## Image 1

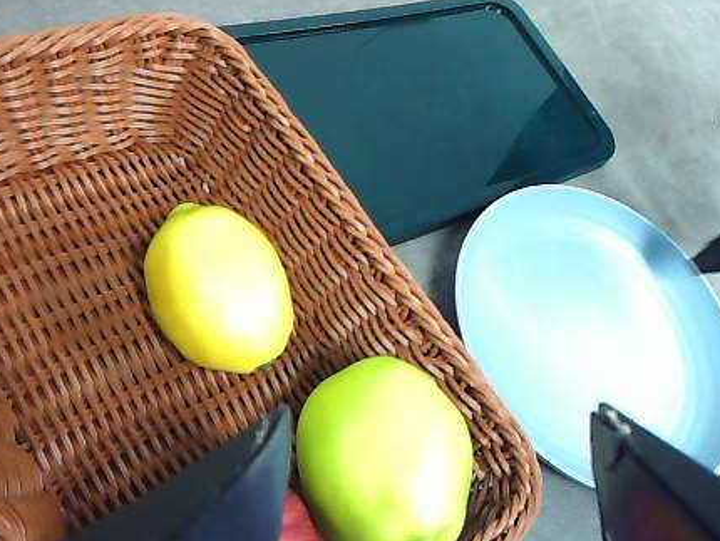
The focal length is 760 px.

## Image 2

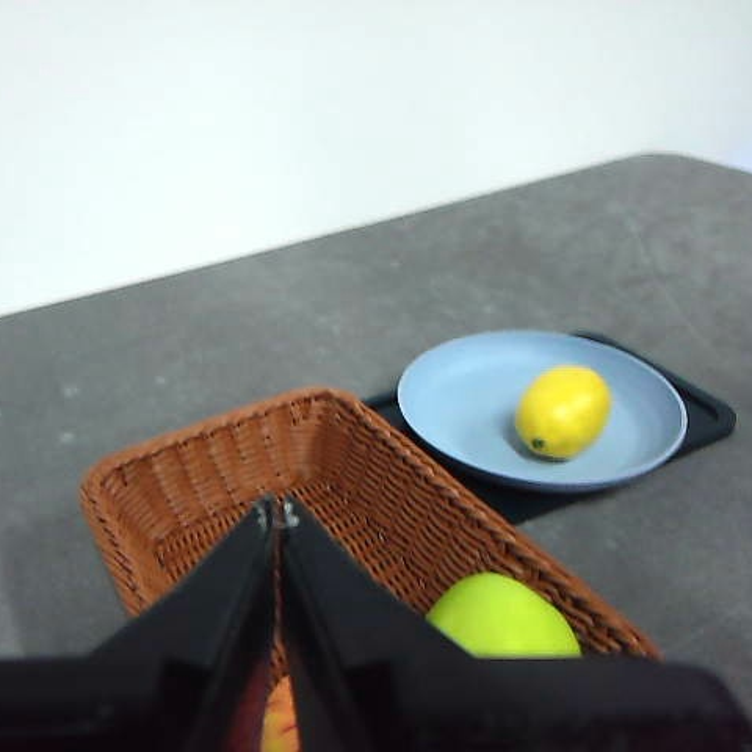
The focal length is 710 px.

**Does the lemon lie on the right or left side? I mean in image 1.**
left

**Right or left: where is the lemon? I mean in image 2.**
right

